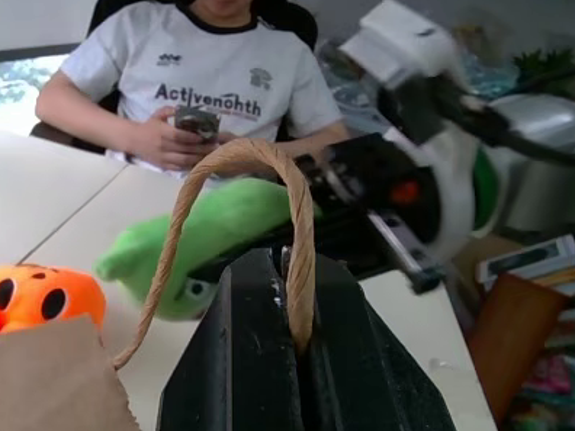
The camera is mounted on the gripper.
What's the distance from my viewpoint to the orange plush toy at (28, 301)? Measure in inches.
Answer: About 13.4 inches from the camera.
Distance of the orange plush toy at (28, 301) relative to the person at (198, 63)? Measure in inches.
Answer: 31.6 inches or so.
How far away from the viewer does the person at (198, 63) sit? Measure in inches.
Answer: 42.0 inches from the camera.
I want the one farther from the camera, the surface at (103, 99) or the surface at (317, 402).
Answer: the surface at (103, 99)
